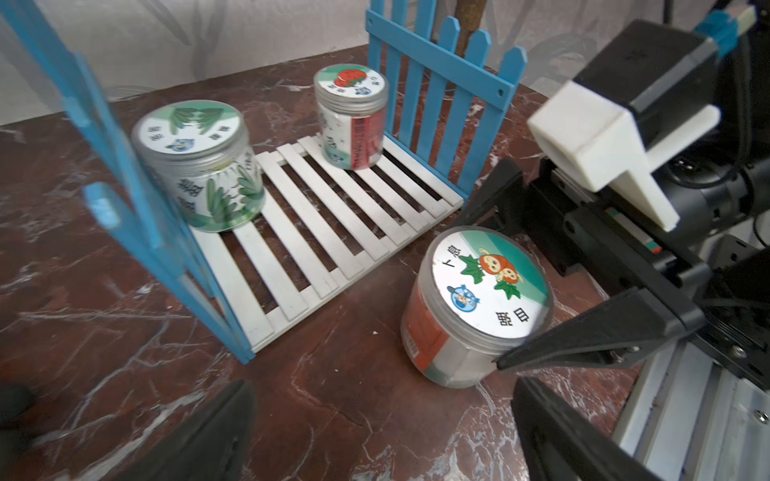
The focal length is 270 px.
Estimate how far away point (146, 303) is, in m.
0.245
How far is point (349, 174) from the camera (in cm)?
35.6
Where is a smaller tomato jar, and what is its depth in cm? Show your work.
Pixel: (351, 89)
Opposite edges: (319, 117), (384, 117)
Span in pixels = 384 − 319 = 65 px
True span ≈ 7.5 cm
Distance from the camera = focal length × true span / span in pixels = 270 × 7.5 / 65 = 31.2 cm
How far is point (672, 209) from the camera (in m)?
0.128
